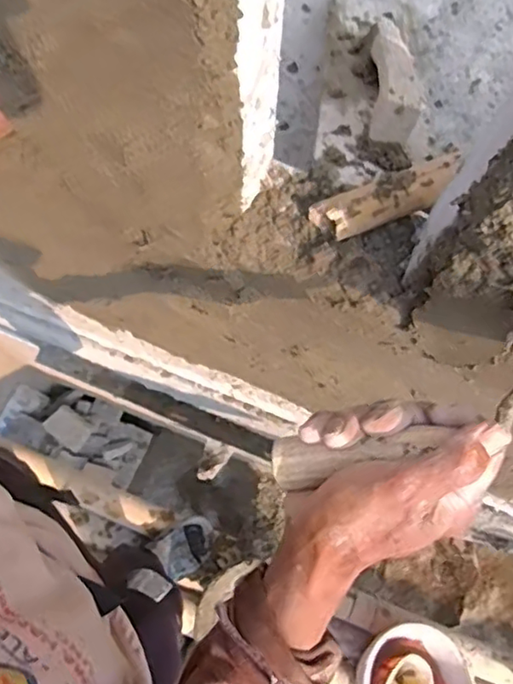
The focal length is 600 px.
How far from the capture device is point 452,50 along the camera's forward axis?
2.828ft

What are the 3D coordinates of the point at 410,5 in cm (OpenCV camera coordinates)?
(21.9, -48.1, 87.8)

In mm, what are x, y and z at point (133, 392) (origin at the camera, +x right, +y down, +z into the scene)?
(-428, 175, 2062)

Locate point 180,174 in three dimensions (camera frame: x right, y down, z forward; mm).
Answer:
(-55, -121, 434)

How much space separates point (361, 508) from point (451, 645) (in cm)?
111.2

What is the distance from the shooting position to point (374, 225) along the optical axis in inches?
20.73

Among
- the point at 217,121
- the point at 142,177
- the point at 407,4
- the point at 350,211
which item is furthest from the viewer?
the point at 407,4

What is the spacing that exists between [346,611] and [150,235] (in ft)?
3.660

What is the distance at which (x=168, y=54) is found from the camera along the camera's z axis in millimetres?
316

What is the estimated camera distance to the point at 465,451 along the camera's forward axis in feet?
1.069

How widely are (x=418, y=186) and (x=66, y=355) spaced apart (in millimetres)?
1690

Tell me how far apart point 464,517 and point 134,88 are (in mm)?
319

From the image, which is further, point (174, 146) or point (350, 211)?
point (350, 211)

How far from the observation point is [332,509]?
336mm

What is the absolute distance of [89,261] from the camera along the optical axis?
0.779 meters

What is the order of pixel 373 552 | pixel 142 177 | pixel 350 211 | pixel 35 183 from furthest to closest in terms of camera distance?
pixel 35 183 → pixel 350 211 → pixel 142 177 → pixel 373 552

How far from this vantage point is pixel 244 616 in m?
0.361

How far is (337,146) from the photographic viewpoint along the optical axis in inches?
22.63

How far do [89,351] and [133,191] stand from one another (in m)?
1.414

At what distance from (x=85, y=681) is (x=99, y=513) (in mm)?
1152

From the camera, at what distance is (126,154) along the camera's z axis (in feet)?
1.425

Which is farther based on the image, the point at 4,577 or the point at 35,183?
the point at 35,183

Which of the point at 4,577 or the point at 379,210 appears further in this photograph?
the point at 379,210
